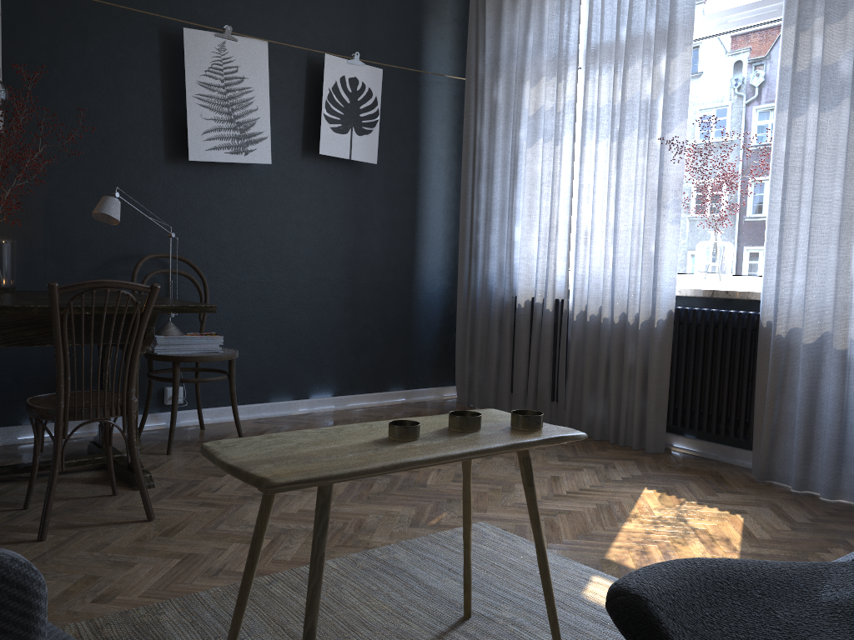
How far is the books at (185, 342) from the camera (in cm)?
359.0
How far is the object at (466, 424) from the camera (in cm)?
156.9
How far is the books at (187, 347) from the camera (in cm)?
358.1
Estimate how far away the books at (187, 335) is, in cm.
358.8
